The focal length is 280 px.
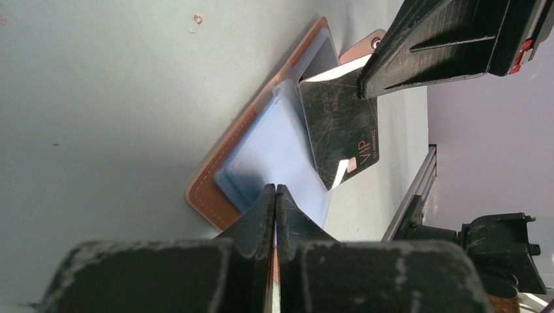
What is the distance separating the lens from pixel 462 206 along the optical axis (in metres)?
0.656

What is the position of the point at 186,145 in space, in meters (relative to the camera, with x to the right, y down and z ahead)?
(-0.039, -0.005, 0.119)

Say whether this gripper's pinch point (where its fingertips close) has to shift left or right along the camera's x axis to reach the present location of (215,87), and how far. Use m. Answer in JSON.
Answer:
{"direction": "left", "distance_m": 0.028}

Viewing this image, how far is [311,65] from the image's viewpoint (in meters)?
0.181

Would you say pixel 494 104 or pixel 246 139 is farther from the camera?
pixel 494 104

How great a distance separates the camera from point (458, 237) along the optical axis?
0.373 metres

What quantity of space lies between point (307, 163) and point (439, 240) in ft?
0.972

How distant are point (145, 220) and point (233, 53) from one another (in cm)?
8.7

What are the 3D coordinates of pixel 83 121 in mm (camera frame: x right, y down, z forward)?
(-62, -11, 89)

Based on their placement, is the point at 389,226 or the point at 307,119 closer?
the point at 307,119

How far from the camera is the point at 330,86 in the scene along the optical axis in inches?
6.74

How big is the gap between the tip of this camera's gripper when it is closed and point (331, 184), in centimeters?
6.6

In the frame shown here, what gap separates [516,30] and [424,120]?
0.407 m

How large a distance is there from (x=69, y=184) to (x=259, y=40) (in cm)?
11.3

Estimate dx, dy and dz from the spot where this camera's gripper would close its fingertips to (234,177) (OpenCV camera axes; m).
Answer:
(-0.020, -0.008, -0.015)

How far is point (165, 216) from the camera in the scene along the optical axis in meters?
0.112

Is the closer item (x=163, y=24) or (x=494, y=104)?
(x=163, y=24)

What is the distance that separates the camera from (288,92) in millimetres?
164

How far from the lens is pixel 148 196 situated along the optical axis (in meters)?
0.107

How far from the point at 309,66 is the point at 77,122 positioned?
0.430 ft

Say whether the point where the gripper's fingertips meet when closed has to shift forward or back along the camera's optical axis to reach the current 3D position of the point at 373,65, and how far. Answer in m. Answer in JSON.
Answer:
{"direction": "forward", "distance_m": 0.020}

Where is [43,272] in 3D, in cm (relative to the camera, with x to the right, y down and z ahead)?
(-6.9, 3.4, 8.2)

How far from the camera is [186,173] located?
0.393ft

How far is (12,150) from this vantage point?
76mm

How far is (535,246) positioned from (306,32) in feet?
1.096

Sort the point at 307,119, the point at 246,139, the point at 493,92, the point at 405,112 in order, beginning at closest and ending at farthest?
1. the point at 246,139
2. the point at 307,119
3. the point at 405,112
4. the point at 493,92

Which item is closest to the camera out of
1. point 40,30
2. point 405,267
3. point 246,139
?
point 405,267
